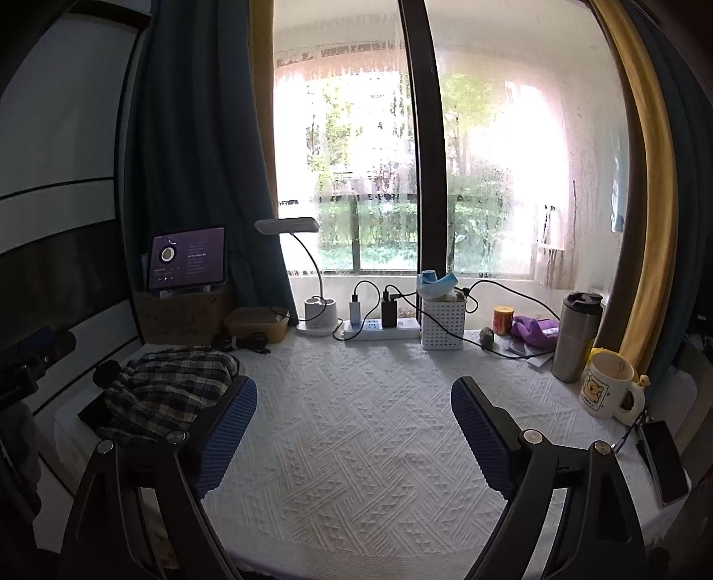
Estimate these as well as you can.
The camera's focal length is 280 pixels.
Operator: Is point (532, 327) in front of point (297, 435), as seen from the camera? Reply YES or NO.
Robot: NO
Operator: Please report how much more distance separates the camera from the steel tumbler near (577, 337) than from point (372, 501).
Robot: 10.9 cm
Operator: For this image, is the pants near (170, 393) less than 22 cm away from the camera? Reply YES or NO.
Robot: NO
